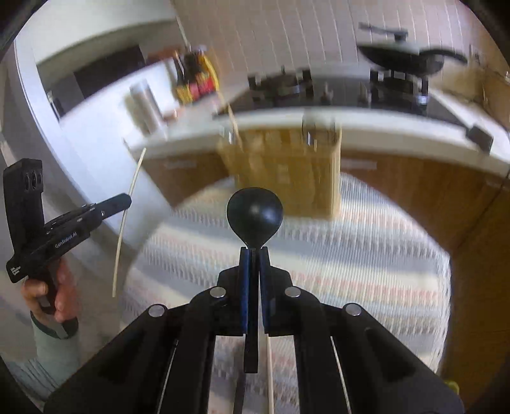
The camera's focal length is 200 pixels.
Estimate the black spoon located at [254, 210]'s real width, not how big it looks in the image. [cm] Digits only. 3.6
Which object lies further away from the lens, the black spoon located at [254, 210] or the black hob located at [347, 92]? black hob
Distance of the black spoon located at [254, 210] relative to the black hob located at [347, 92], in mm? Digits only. 528
